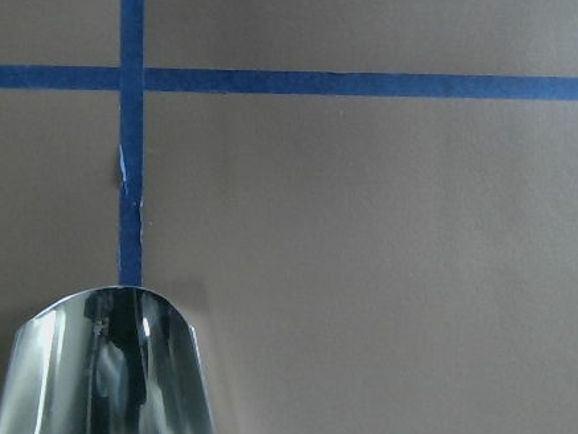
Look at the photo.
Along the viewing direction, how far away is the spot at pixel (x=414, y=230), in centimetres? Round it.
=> 27 centimetres.
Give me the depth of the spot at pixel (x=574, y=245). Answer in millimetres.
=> 274 millimetres.
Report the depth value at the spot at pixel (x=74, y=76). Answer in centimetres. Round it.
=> 27 centimetres.
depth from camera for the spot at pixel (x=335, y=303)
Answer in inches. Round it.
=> 11 inches.
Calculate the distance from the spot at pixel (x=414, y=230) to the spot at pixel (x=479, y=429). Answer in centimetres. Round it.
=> 10 centimetres.
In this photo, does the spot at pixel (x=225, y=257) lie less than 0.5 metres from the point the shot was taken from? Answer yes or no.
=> Yes.
